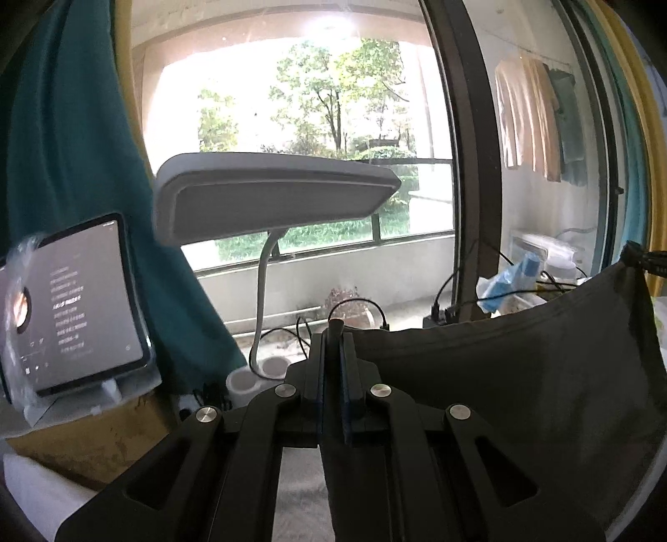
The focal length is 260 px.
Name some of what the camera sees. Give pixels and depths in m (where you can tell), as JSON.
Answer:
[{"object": "dark grey garment", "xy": [521, 375]}, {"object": "stand", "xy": [104, 399]}, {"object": "grey desk lamp", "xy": [271, 196], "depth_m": 0.112}, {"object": "teal curtain", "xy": [84, 146]}]

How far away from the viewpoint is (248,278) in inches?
69.95

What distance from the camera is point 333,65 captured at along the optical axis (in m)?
1.472

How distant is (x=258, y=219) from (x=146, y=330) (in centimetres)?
18.8

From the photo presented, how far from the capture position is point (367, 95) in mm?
1616

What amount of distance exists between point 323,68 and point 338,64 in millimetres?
129

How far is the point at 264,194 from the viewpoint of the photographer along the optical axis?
4.27 inches

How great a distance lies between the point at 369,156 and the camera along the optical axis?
179.1 centimetres

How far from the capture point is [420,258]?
1.922 m

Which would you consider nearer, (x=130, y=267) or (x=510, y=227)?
(x=130, y=267)

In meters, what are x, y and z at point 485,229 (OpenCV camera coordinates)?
(0.269, -0.075, 0.383)

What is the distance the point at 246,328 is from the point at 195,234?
191.6 cm

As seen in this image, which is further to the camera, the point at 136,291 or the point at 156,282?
the point at 156,282

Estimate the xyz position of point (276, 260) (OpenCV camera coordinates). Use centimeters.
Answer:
(-37.4, -8.4, 176.4)

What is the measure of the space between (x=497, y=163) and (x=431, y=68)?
2.162 meters

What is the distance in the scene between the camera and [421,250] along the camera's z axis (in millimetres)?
1898

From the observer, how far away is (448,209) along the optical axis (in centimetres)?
201.2

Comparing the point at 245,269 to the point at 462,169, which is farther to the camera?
the point at 245,269
